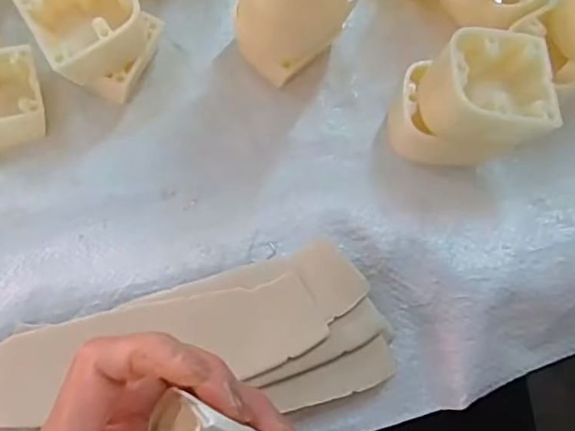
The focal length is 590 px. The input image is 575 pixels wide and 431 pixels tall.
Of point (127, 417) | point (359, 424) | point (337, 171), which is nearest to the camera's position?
point (127, 417)

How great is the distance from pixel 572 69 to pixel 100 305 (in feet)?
0.921

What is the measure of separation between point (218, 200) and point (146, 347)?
0.150 meters

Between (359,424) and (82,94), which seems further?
(82,94)

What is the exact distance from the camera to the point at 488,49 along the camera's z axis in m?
0.287

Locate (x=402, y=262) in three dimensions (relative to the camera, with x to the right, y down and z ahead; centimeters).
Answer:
(5.9, 2.3, 30.4)

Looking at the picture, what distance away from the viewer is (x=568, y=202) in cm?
31.3

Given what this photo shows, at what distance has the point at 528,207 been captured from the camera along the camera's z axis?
0.313 m

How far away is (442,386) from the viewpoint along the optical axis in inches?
11.85

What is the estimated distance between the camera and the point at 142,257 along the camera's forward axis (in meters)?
0.313

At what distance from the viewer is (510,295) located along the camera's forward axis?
0.975 ft

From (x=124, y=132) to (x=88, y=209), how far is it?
0.051 m

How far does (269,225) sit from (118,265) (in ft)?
0.274

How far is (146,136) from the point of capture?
344 millimetres

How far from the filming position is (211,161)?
33.5 cm

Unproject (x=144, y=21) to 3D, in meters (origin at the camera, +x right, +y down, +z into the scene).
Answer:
(-0.083, -0.113, 0.332)

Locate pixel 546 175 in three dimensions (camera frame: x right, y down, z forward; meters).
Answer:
(0.141, -0.023, 0.325)

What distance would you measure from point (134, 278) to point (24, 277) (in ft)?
0.208

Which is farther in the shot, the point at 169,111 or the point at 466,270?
the point at 169,111

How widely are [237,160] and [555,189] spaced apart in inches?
6.84

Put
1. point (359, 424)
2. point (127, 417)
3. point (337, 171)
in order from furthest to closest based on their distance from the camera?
point (337, 171) → point (359, 424) → point (127, 417)

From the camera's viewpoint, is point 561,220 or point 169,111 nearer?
point 561,220

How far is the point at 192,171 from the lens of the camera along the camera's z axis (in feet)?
1.096
